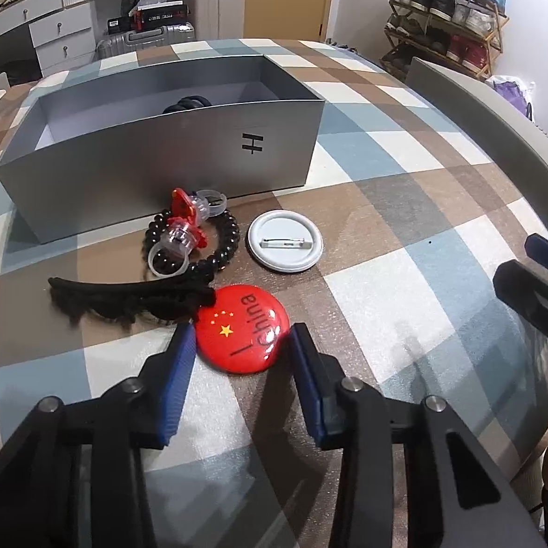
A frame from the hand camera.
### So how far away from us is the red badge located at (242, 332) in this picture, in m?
0.118 m.

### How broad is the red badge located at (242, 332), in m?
0.039 m.

